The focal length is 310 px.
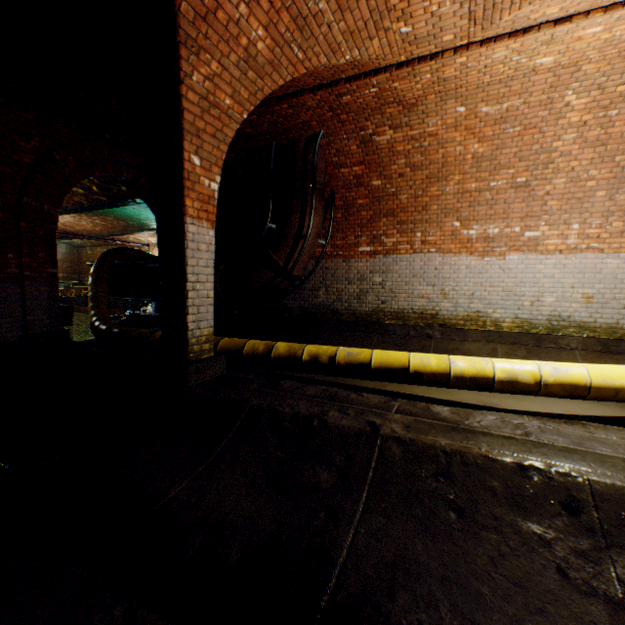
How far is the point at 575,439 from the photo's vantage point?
2391 mm

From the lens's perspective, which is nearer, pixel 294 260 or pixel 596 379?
pixel 596 379

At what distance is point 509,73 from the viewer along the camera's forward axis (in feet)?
15.0

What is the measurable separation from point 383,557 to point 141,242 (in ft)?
92.4

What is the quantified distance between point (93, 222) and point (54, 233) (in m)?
13.8

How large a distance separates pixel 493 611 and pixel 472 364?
278 centimetres

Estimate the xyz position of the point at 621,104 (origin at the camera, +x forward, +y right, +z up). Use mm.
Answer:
(4816, 4764, 3198)

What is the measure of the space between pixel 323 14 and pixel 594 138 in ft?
16.2

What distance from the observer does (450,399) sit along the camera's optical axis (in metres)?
4.52

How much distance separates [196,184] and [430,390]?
4369 millimetres

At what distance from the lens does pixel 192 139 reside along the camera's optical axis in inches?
132

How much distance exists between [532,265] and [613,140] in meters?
2.26

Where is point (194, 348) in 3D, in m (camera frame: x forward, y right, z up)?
(3.68, -1.39, -0.42)

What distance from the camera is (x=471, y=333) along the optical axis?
22.1 ft

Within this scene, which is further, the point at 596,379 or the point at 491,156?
the point at 491,156

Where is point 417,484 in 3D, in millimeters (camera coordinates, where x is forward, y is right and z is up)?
(2088, 701, -1152)

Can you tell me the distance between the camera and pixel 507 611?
1429mm

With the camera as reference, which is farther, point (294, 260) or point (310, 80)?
point (294, 260)

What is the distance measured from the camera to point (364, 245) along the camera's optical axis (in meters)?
7.63

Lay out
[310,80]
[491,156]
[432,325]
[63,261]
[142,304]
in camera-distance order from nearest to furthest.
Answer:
1. [310,80]
2. [491,156]
3. [432,325]
4. [142,304]
5. [63,261]

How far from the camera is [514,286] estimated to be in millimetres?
6406

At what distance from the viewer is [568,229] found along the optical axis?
593cm

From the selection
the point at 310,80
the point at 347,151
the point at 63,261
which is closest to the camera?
the point at 310,80
